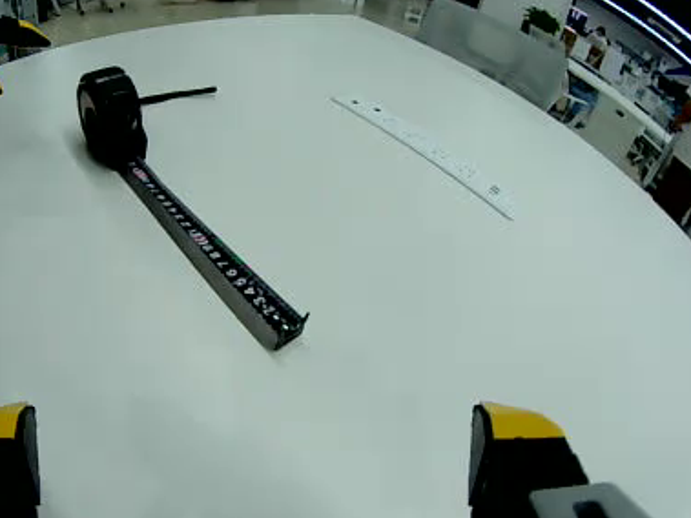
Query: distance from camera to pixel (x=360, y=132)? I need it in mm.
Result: 477 millimeters
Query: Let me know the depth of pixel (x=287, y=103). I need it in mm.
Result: 485 millimeters
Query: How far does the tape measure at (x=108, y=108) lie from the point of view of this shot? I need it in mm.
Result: 275 millimeters
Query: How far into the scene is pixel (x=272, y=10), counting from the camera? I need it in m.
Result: 3.663 meters
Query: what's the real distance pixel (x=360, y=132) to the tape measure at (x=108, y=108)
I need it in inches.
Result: 12.0 inches
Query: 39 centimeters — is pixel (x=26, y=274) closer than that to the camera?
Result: yep
